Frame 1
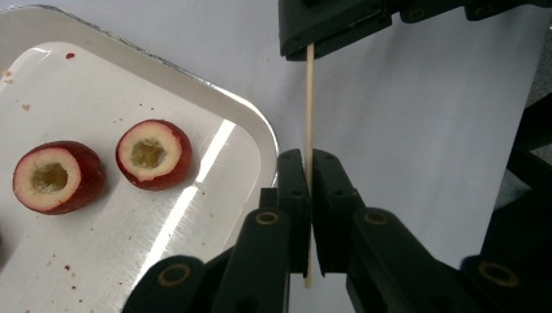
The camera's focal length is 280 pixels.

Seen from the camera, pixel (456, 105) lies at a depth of 15.6 cm.
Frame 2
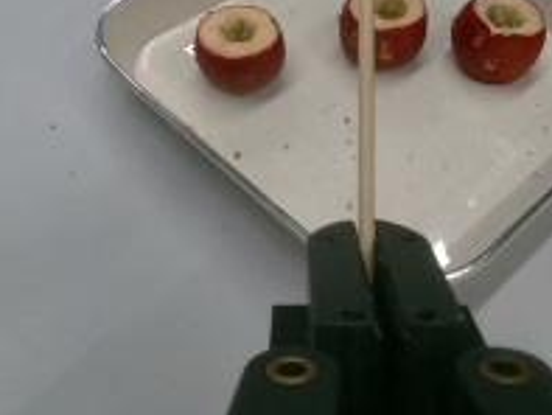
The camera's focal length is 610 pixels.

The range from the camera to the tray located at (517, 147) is 19.5 cm.
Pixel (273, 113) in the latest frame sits 20.2 cm from the camera.
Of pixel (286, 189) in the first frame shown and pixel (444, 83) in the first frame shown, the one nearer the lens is pixel (286, 189) in the first frame shown.
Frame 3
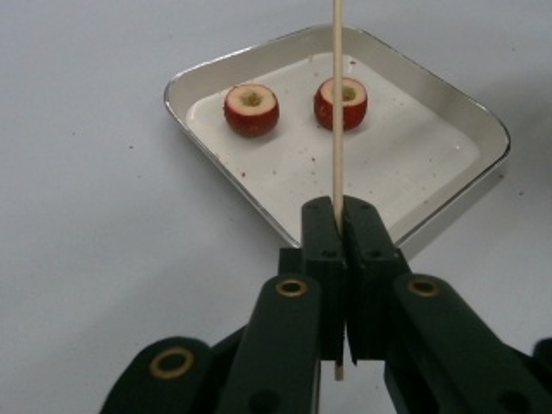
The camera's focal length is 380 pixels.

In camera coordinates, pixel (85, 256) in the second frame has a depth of 17.3 cm.
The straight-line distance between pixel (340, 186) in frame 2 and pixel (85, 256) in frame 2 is 7.7 cm.
